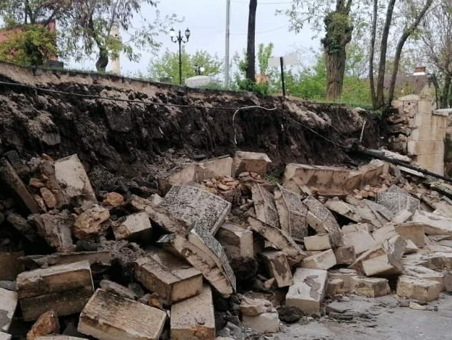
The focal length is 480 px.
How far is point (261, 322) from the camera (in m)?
4.34
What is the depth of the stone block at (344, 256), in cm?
593.0
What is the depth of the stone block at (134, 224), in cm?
437.1
